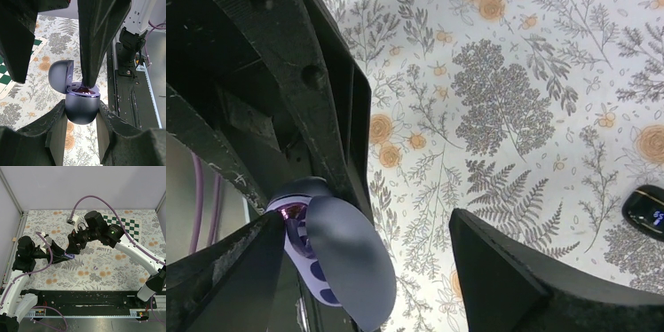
Depth-wise, along the approach, the small black case seen at 660,213 lies in front of the fingers by 11 cm.
In the left-right direction, the small black case seen at 660,213 is displaced from the claw by 27 cm to the right.
